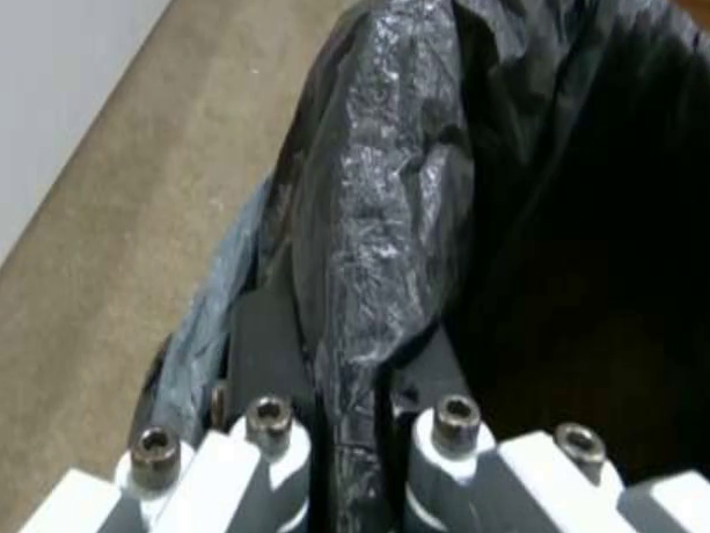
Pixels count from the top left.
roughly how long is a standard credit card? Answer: A standard credit card is about 8.6 cm long.
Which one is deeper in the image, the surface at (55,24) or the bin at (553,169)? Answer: surface at (55,24)
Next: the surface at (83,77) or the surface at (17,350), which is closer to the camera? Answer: surface at (17,350)
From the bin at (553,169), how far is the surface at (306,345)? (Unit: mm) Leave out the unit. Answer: 104
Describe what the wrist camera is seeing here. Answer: A gripper with white and dark grey parts has its two dark fingers on either side of a fold of shiny black plastic. The plastic opens into a dark space on the right. On the left there's a tan floor and a pale wall or panel.
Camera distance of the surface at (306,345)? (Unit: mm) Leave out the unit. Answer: 110
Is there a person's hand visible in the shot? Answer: No, there's no hand in view.
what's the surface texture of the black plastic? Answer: Wrinkled and glossy
